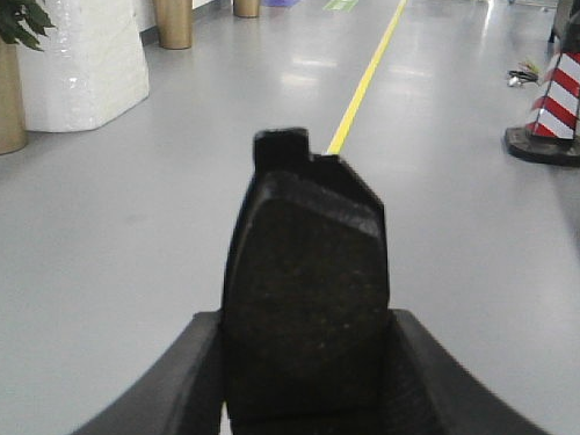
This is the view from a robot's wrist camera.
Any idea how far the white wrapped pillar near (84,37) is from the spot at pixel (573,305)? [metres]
about 2.27 m
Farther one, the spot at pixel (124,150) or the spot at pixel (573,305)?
the spot at pixel (124,150)
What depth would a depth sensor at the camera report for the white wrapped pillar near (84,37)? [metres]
about 2.61 m
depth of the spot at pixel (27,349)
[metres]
about 1.53 m
